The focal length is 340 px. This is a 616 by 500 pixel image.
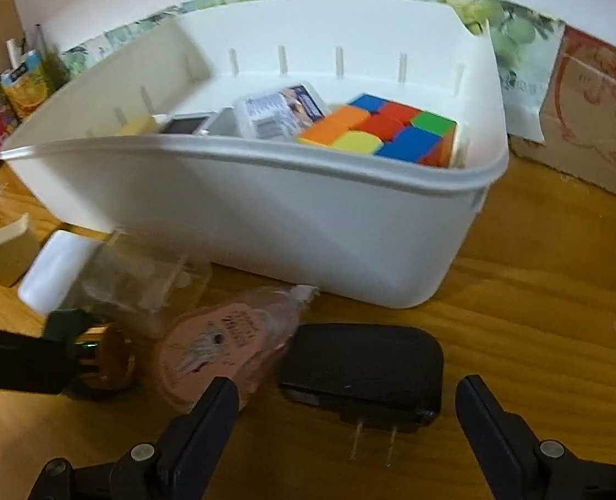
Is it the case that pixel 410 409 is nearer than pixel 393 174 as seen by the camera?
No

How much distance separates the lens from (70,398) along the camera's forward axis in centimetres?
12.9

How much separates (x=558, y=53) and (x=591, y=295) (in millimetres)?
212

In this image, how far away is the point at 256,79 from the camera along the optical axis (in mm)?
330

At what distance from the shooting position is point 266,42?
11.93 inches

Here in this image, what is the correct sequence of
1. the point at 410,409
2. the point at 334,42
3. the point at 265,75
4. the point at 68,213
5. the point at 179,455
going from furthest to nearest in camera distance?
1. the point at 265,75
2. the point at 334,42
3. the point at 68,213
4. the point at 410,409
5. the point at 179,455

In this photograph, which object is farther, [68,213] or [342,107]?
[68,213]

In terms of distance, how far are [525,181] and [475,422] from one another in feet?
0.601

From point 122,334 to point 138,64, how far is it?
0.284m

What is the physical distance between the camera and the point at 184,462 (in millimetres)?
68

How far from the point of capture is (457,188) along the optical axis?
0.077 metres

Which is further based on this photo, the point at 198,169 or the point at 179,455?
the point at 198,169

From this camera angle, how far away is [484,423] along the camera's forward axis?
0.077m

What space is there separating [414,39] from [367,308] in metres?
0.243

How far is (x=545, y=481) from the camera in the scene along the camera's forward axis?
50 millimetres

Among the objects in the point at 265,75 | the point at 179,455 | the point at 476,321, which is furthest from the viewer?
the point at 265,75

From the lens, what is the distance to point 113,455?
0.122 m

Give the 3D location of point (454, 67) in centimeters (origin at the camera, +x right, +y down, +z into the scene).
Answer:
(12.2, -16.6, 25.1)

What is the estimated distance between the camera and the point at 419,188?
8.1 centimetres

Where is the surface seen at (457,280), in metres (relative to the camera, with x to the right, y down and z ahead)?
(0.074, 0.014, 0.158)

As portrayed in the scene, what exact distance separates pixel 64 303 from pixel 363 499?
171mm

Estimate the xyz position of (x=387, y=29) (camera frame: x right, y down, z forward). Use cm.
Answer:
(6.2, -19.9, 25.1)

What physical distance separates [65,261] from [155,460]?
14.6 centimetres
